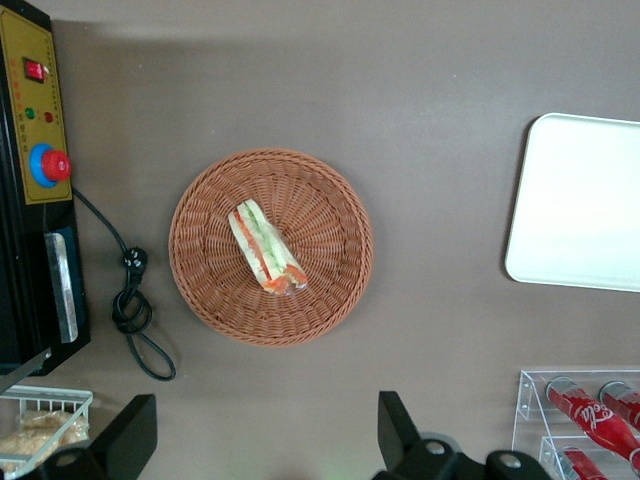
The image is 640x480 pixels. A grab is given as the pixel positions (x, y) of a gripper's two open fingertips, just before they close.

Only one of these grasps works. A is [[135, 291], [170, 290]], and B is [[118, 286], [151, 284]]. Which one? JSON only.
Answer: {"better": "B", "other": "finger_hits_object"}

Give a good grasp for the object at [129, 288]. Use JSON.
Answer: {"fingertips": [[116, 288], [151, 287]]}

